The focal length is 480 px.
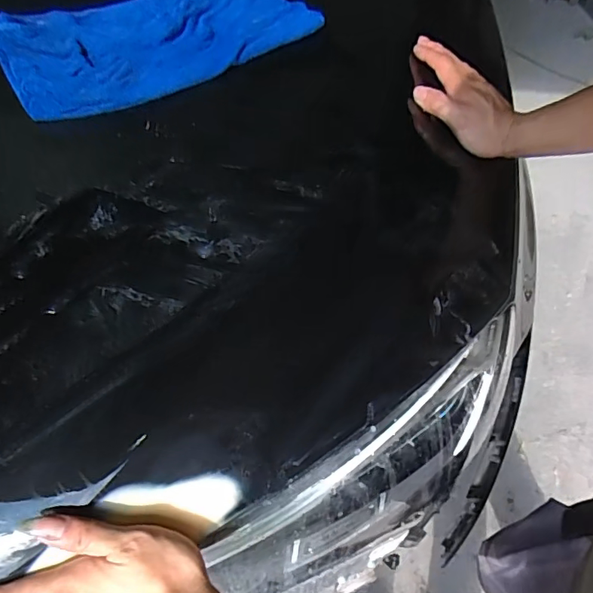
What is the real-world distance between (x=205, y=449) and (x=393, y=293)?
0.679 ft

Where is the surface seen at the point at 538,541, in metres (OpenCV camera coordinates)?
(0.285, 0.291, 0.549)

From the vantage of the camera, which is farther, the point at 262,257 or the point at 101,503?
the point at 262,257

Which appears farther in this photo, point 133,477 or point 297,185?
point 297,185

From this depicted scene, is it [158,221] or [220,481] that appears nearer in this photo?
[220,481]

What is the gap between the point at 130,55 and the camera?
520 mm

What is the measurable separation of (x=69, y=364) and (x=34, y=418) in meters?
0.043

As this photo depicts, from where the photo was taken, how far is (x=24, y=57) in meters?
0.490

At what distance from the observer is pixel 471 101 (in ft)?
1.761

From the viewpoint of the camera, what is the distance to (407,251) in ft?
1.476

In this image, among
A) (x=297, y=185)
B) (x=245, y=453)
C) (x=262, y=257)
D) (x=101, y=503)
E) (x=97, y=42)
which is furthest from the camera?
(x=97, y=42)

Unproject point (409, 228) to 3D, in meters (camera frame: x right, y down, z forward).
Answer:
(0.106, -0.062, 0.462)

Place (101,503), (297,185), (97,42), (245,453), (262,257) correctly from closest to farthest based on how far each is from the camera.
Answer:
(101,503) < (245,453) < (262,257) < (297,185) < (97,42)

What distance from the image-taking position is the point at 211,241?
41.4 centimetres

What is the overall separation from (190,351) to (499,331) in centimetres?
36.4

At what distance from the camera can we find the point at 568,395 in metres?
1.603

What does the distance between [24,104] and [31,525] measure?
379 mm

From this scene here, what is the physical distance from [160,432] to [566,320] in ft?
6.233

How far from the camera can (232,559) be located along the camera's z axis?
1.336 feet

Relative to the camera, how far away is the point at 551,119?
0.515 meters

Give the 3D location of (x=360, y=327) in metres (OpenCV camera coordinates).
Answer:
(0.053, 0.028, 0.405)

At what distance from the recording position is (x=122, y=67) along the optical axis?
0.504 metres

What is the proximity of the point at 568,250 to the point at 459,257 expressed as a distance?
204.9 cm
